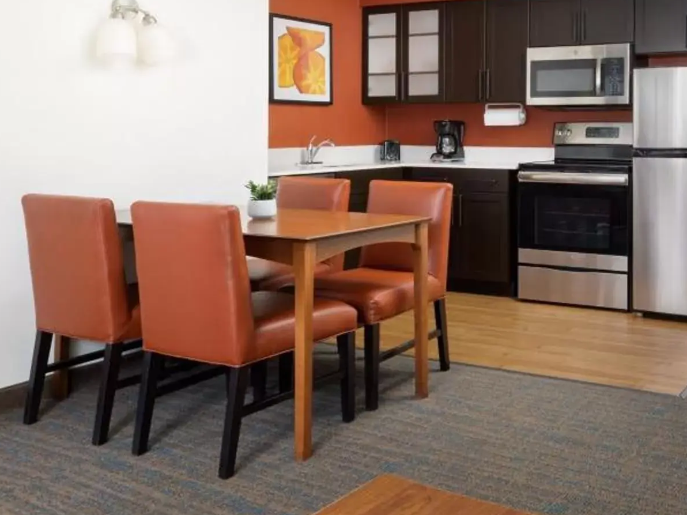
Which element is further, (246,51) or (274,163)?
(274,163)

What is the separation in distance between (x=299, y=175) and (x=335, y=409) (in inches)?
103

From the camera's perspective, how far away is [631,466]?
2723 mm

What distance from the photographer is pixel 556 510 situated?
2.44 meters

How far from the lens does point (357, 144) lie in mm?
6744

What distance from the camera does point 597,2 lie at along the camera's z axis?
5459 mm

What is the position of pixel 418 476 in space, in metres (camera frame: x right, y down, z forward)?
(0.25, 0.72, 2.80)

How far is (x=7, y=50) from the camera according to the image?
376 cm

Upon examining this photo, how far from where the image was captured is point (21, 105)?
3.82 metres

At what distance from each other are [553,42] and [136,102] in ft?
9.44

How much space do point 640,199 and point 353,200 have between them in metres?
2.05

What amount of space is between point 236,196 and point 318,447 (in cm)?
201

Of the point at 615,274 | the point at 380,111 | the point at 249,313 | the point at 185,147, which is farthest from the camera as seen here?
the point at 380,111

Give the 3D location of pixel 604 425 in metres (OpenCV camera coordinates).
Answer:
(1.01, 0.65, 3.15)

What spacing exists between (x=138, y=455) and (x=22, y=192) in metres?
1.30

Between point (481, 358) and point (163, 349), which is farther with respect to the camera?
point (481, 358)

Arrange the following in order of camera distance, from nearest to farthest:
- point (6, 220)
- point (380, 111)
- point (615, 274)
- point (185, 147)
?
1. point (6, 220)
2. point (185, 147)
3. point (615, 274)
4. point (380, 111)

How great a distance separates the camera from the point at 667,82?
4.88 metres

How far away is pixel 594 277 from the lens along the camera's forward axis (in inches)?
214

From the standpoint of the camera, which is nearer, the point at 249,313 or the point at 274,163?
the point at 249,313

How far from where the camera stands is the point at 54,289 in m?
3.50

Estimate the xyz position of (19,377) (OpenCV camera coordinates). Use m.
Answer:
(-1.29, 0.49, 3.95)

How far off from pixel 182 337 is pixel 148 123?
160 cm
